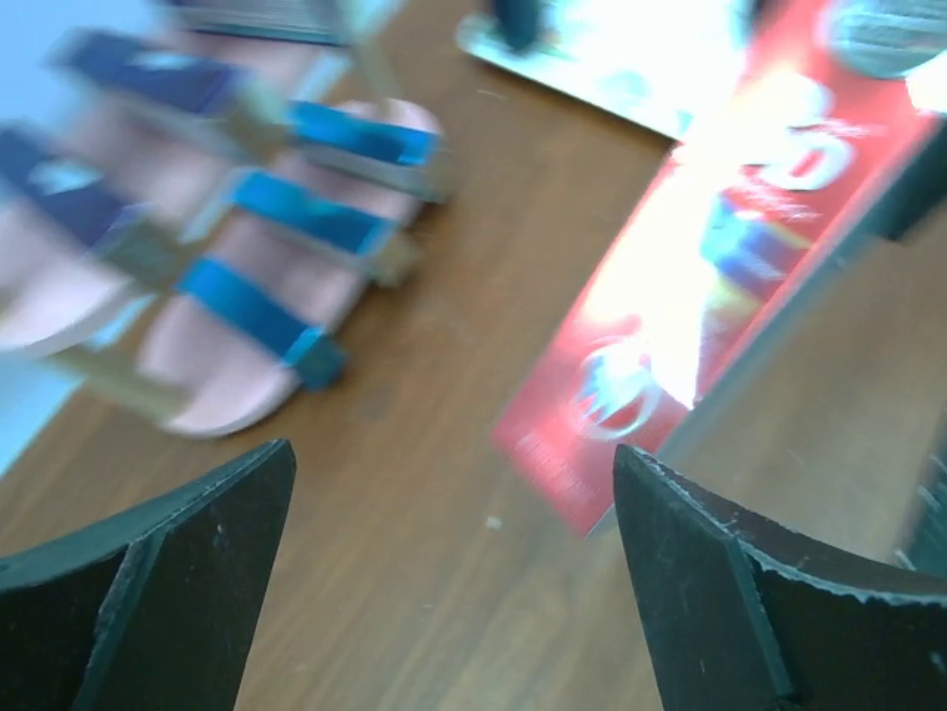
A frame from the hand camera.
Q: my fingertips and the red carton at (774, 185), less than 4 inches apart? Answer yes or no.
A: no
